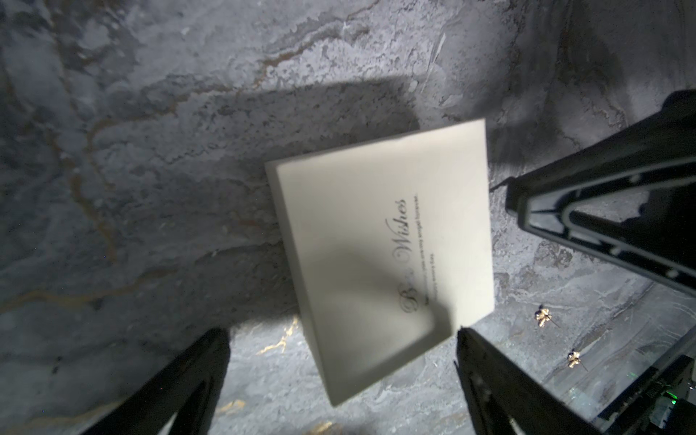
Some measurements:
Please estimate how far the point at (317,79) lies from the point at (521,52).
(a) 126 mm (b) 31 mm (c) 62 mm
(a)
Please estimate how far the point at (385,359) lies from the point at (287,324).
(a) 29 mm (b) 47 mm
(b)
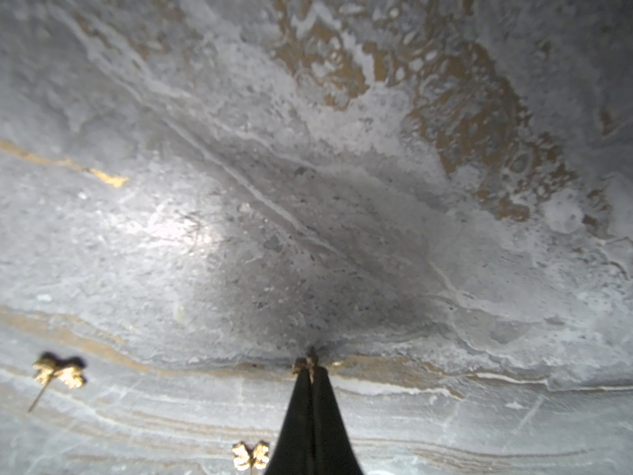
Please estimate how far the point at (32,403) lies from the point at (488,414).
(a) 98 mm (b) 192 mm (c) 50 mm
(b)
Please estimate how far the point at (92,396) lies from the point at (197,104).
(a) 107 mm (b) 173 mm
(a)
